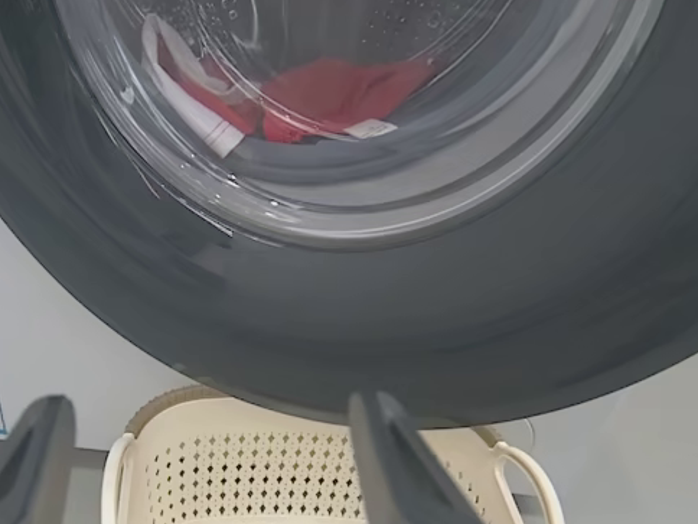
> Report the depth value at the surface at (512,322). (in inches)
14.8 in.
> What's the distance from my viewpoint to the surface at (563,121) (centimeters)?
37.3 cm.
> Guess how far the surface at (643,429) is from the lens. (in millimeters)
690 mm.
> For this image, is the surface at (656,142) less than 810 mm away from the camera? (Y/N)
Y.
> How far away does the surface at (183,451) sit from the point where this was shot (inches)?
17.0 in.
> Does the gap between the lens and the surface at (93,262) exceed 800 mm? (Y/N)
N.
